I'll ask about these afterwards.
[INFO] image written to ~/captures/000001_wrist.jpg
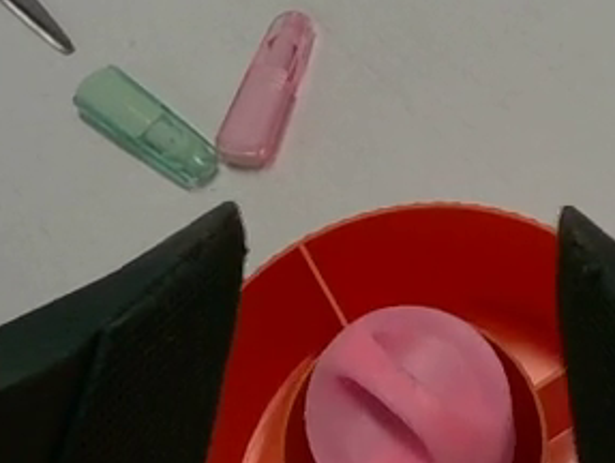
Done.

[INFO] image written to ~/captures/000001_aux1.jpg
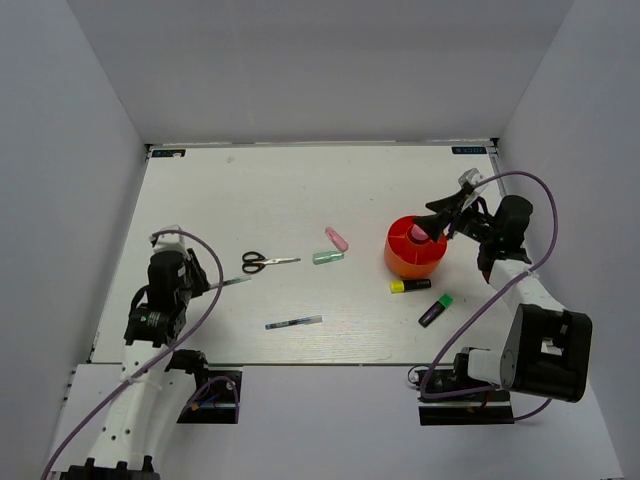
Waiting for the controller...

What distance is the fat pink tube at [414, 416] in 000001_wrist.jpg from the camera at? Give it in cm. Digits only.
16.1

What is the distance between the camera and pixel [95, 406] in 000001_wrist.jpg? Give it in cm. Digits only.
9.4

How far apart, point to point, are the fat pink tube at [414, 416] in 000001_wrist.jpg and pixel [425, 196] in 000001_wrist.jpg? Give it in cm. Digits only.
21.0

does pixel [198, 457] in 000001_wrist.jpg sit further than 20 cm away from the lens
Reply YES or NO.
NO

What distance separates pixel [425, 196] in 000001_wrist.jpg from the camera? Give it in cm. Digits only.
36.3

